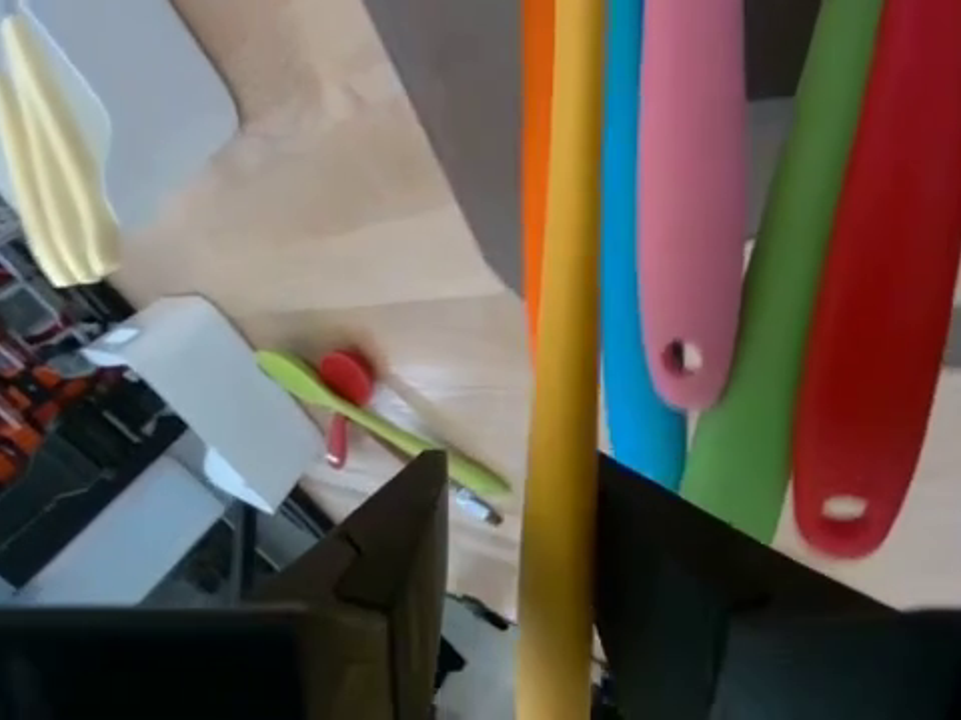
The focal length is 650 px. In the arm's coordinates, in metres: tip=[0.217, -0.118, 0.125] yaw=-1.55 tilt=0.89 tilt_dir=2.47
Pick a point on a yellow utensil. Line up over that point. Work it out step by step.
Yellow utensil: at (561, 361)
Going straight down, the gripper lands at: (618, 330)
Error right in the image ≈ 0.002 m
Error up in the image ≈ 0.025 m (measured parallel to the ground, though from here the point appears below the landing spot)
Image right, in the arm's axes = (cos(yaw), sin(yaw)) = (cos(-1.55), sin(-1.55)) = (0.021, -1.000)
Image up, in the arm's axes = (-sin(yaw), cos(yaw)) = (1.000, 0.021)
Move = error right · image right + error up · image up = 0.002 · (0.021, -1.000) + 0.025 · (1.000, 0.021) = (0.025, -0.001) m
Target = tip + move = (0.217, -0.118) + (0.025, -0.001) = (0.242, -0.119) m
Distance to move = √(0.025² + (-0.001)²) = 0.025 m
Lined up to begin with (within 0.02 m)? 0.025 ≥ 0.02, so no
